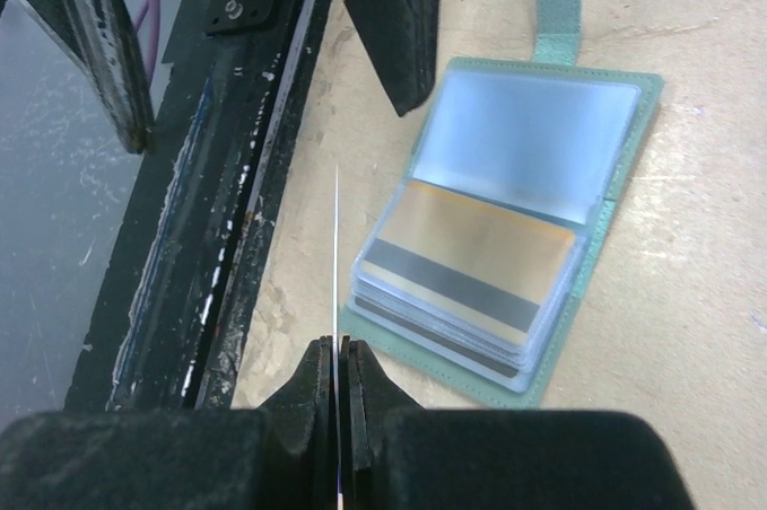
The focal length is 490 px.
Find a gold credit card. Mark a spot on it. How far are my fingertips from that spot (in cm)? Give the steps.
Where the fingertips would meet: at (339, 365), depth: about 14.6 cm
Gold credit card: at (473, 256), depth: about 22.1 cm
Forward = object depth - fingertip depth = 22.1 - 14.6 = 7.5 cm
Right of the fingertips: about 5.9 cm
Down from the fingertips: about -3.1 cm
Straight-line distance = sqrt(forward^2 + right^2 + down^2) = sqrt(7.5^2 + 5.9^2 + (-3.1)^2) = 10.0 cm
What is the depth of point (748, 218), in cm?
18.8
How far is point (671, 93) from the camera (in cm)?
21.4
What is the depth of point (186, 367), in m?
0.309
